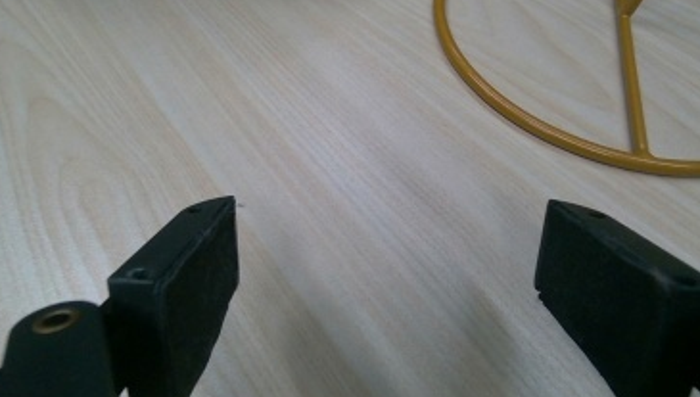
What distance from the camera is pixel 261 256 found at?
12.9 centimetres

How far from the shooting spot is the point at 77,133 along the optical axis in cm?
15.3

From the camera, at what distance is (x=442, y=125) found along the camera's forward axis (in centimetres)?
15.3

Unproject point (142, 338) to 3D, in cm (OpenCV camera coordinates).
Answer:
(-3.1, 2.1, 6.3)

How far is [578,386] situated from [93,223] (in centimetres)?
15.2

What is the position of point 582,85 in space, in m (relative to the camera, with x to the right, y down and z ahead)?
(0.091, -0.045, 0.163)

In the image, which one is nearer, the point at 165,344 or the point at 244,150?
the point at 165,344

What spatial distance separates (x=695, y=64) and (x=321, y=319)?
179mm

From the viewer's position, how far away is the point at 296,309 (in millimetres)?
121

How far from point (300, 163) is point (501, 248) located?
7.2 cm

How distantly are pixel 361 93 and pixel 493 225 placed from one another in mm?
70

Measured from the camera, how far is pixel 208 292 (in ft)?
0.255

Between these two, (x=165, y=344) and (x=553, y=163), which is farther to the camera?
(x=553, y=163)

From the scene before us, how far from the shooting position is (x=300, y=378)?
11.2 centimetres

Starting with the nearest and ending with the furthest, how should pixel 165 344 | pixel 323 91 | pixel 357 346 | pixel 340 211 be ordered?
pixel 165 344 → pixel 357 346 → pixel 340 211 → pixel 323 91

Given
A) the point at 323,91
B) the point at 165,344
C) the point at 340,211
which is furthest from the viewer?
the point at 323,91

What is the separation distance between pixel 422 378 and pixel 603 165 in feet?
0.318

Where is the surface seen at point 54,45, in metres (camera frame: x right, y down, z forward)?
(-0.128, -0.067, 0.177)

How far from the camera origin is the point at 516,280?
0.126 metres

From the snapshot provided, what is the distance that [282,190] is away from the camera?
0.140 meters

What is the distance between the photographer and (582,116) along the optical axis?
0.156 metres

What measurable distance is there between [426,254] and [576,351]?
0.048 metres

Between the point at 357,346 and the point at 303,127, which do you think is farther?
the point at 303,127
